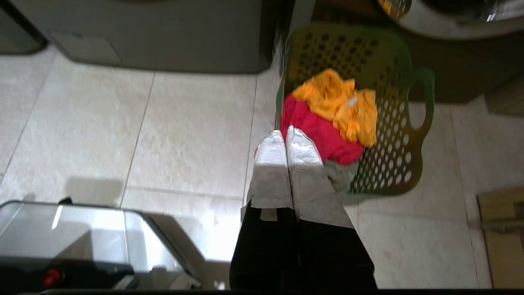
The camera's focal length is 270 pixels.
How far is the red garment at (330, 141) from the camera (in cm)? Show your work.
True size ~ 23.1 cm
Endpoints: (283, 115), (359, 157)
Size in pixels = sqrt((359 - 283)**2 + (157 - 115)**2) = 87 px
Distance from the camera = focal length * true size / size in pixels = 270 * 23.1 / 87 = 71.7 cm
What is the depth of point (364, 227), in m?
0.76
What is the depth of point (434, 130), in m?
0.88
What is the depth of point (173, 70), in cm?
86.7
